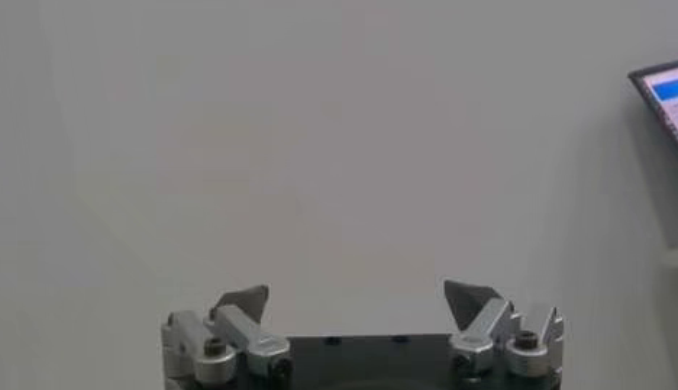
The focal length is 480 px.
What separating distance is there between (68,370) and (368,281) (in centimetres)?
40.3

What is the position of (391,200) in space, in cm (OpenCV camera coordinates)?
(7.5, 0.8, 67.8)

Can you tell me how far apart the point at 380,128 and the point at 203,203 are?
270mm

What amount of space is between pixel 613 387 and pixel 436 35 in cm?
56.9

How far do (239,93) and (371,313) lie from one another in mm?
359

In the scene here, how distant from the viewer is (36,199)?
0.643m

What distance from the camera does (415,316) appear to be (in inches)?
25.83

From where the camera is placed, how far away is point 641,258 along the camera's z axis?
69.8cm

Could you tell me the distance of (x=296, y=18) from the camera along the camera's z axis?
70.0cm

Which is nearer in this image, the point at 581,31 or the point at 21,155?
the point at 21,155

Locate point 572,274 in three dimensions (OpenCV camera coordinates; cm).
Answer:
(34.0, 11.5, 68.6)

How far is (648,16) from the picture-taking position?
29.70 inches

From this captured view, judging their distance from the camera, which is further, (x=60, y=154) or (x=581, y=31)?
(x=581, y=31)

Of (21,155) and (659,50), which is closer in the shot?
(21,155)

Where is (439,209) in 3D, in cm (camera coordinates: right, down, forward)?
(14.4, 2.1, 68.3)

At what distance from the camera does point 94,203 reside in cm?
64.6

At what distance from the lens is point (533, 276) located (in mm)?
681

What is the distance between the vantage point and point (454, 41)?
0.719 m

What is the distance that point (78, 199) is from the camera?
645 mm

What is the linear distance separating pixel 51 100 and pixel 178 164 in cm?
19.8

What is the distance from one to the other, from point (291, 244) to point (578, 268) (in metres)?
0.417
